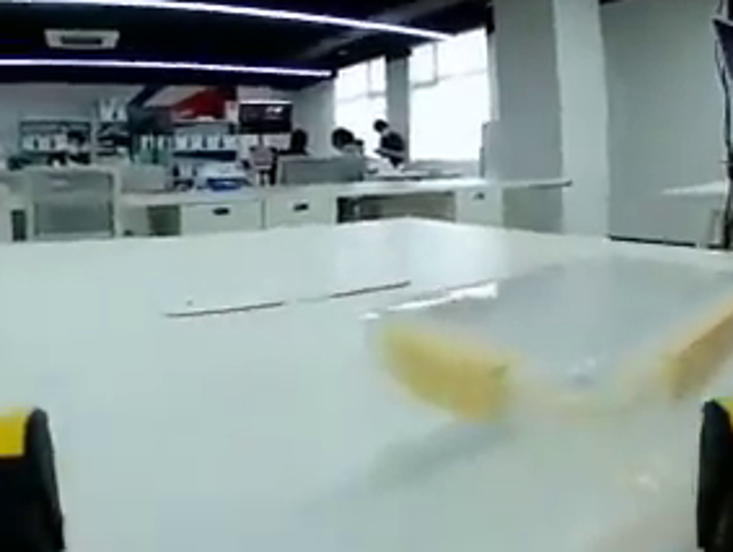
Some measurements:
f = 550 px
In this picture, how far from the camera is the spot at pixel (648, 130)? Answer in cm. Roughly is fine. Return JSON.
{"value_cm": 448}

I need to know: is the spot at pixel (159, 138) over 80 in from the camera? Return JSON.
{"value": true}

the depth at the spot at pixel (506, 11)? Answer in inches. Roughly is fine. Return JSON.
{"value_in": 172}

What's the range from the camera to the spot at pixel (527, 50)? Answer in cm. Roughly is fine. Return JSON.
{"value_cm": 426}

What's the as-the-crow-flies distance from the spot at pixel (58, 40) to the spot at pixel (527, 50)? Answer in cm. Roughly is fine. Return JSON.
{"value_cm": 487}

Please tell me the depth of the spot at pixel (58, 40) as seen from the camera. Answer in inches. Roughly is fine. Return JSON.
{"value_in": 191}

